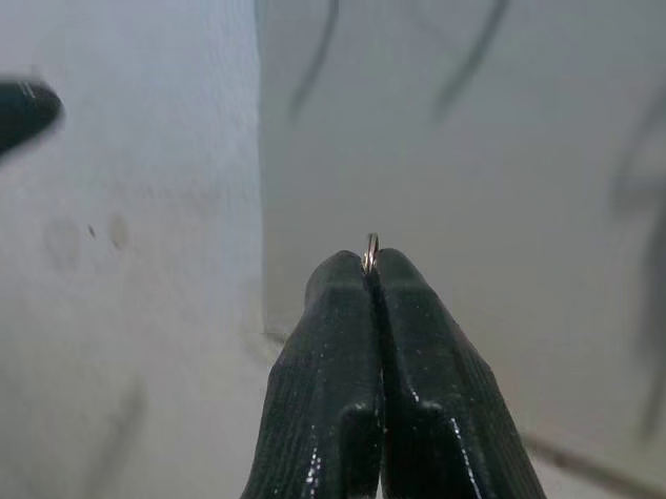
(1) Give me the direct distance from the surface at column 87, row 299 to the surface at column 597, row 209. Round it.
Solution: approx 39 centimeters
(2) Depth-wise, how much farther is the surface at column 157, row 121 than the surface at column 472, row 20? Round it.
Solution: Approximately 12 centimeters.
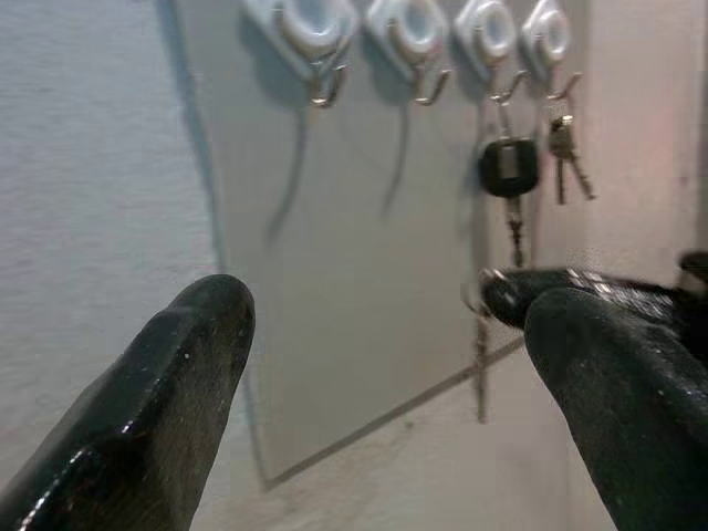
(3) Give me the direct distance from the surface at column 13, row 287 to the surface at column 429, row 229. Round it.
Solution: approx 19 centimeters
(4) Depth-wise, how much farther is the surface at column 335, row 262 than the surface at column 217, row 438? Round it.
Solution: Approximately 14 centimeters.
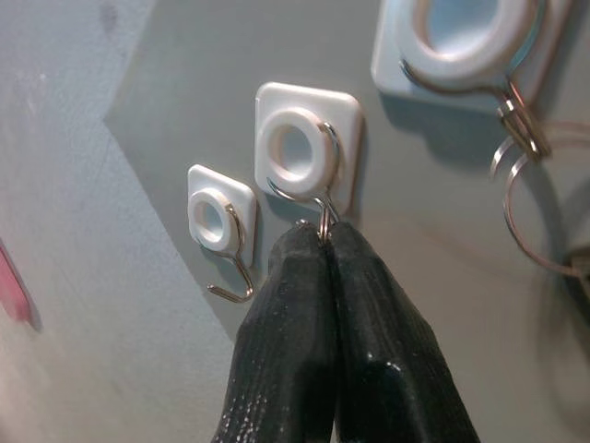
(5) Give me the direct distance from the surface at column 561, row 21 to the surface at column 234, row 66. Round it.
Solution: approx 10 centimeters
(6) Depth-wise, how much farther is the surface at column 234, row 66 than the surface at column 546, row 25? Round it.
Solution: Approximately 6 centimeters.
